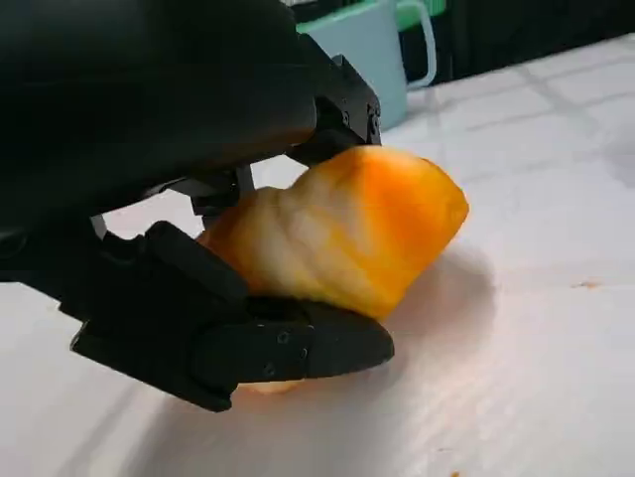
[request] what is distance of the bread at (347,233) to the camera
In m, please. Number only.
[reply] 0.106
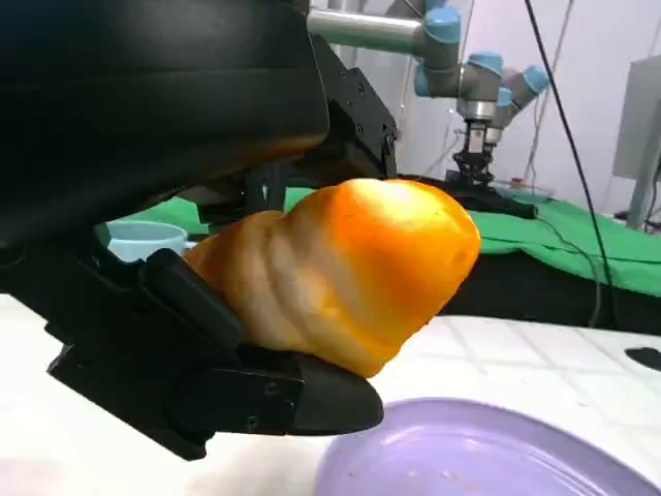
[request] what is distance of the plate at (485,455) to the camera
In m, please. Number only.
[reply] 0.258
